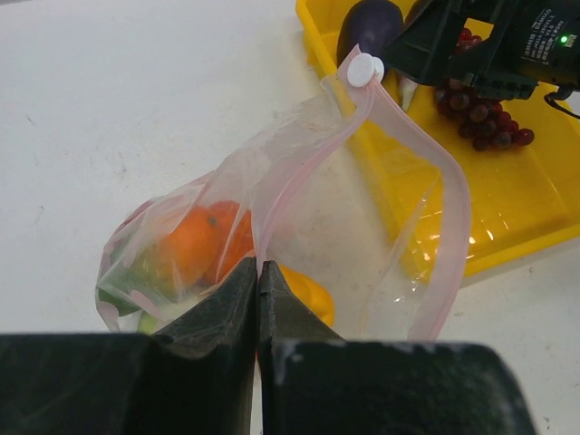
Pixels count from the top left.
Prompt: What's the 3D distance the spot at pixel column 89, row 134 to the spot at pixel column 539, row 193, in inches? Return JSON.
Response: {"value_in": 21.2}

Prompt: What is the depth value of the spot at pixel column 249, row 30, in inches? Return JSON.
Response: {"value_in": 20.8}

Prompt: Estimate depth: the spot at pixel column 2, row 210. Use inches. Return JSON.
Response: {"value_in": 16.3}

